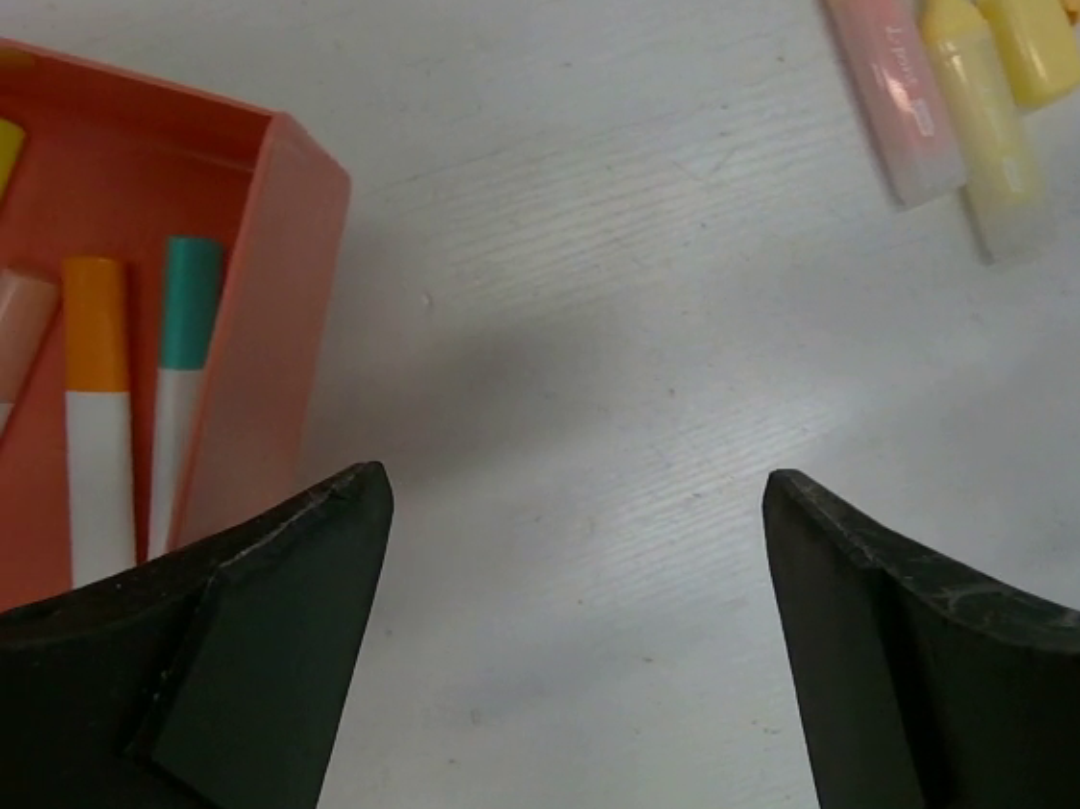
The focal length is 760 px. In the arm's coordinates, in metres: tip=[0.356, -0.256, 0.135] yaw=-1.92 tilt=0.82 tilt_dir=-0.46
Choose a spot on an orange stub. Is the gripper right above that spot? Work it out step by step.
Orange stub: at (97, 300)
Spot straight below the gripper: (549, 424)
Error right in the picture ≈ -0.105 m
Error up in the picture ≈ 0.037 m
Picture right, in the arm's axes = (cos(yaw), sin(yaw)) = (cos(-1.92), sin(-1.92)) = (-0.342, -0.940)
Picture up, in the arm's axes = (-sin(yaw), cos(yaw)) = (0.940, -0.342)
Move = error right × picture right + error up × picture up = -0.105 × (-0.342, -0.940) + 0.037 × (0.940, -0.342) = (0.071, 0.086) m
New position = tip + move = (0.356, -0.256) + (0.071, 0.086) = (0.427, -0.170) m
Length of the move = √(0.071² + 0.086²) = 0.112 m
Lined up (within 0.02 m)? 0.112 ≥ 0.02, so no
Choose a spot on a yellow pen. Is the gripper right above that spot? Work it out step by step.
Yellow pen: at (1006, 185)
Spot straight below the gripper: (549, 424)
Error right in the picture ≈ 0.155 m
Error up in the picture ≈ 0.081 m
Picture right, in the arm's axes = (cos(yaw), sin(yaw)) = (cos(-1.92), sin(-1.92)) = (-0.342, -0.940)
Picture up, in the arm's axes = (-sin(yaw), cos(yaw)) = (0.940, -0.342)
Move = error right × picture right + error up × picture up = 0.155 × (-0.342, -0.940) + 0.081 × (0.940, -0.342) = (0.023, -0.173) m
New position = tip + move = (0.356, -0.256) + (0.023, -0.173) = (0.379, -0.429) m
Length of the move = √(0.023² + (-0.173)²) = 0.175 m
Lined up (within 0.02 m)? 0.175 ≥ 0.02, so no
